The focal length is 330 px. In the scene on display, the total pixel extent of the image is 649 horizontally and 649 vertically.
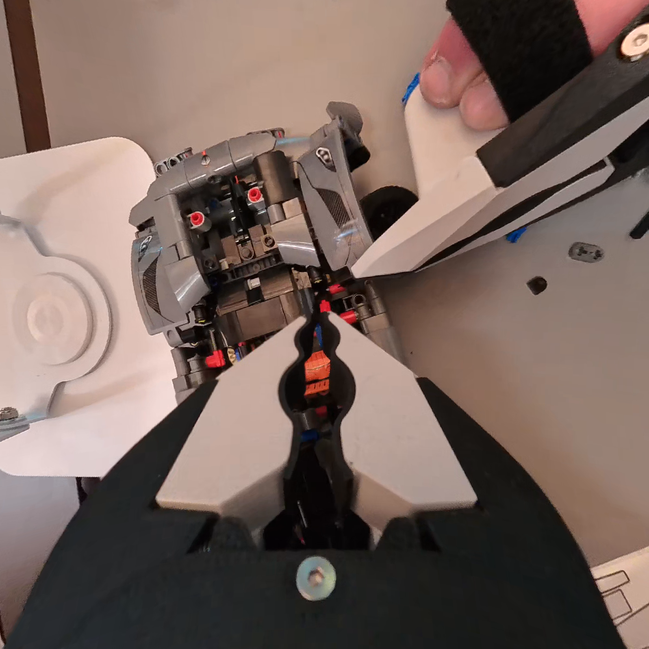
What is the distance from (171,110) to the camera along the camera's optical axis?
21.7 cm

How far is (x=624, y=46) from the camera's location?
0.082 meters

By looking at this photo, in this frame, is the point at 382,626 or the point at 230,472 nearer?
the point at 382,626

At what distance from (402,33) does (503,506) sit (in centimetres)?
23.8

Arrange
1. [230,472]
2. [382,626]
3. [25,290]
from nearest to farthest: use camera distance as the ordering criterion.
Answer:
[382,626] → [230,472] → [25,290]

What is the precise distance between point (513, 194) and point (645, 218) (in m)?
0.123

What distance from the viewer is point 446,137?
0.404 feet

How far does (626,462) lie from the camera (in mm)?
179

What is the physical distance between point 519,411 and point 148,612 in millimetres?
199

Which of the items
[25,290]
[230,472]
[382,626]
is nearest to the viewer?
[382,626]

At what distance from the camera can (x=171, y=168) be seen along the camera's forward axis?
167 millimetres

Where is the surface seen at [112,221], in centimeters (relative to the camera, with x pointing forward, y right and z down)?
(22.0, -14.1, -6.6)

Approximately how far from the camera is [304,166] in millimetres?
154

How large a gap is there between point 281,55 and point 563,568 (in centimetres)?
26.0

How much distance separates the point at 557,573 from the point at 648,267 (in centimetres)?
19.6

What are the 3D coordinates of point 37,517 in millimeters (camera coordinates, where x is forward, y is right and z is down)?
(235, -221, 150)

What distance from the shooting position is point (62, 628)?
43 mm

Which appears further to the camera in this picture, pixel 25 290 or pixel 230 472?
pixel 25 290

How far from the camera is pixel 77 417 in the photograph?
0.225 m

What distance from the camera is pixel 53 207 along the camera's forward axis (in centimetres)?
22.7

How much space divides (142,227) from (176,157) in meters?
0.039

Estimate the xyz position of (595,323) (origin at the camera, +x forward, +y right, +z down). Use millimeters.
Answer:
(182, 147, 1)

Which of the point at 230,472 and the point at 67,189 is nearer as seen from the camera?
the point at 230,472
